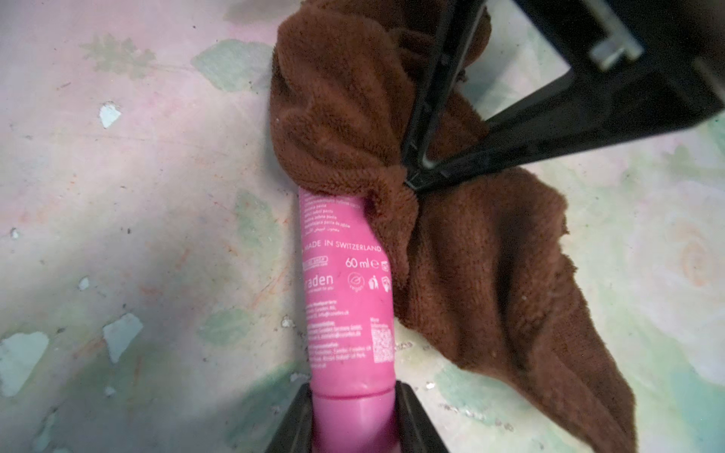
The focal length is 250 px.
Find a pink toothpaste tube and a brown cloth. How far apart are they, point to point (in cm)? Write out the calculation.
Pink toothpaste tube: pixel (347, 290), depth ≈ 8.1 cm
Brown cloth: pixel (471, 267), depth ≈ 8.6 cm
Offset in the image plane ≈ 4.2 cm
Depth offset = 8.6 − 8.1 = 0.5 cm
Straight-line distance = √(offset in the image plane² + depth offset²) = √(4.2² + 0.5²) = 4.2 cm
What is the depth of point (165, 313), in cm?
9.9
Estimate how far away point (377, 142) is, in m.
0.094
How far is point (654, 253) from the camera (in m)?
0.123
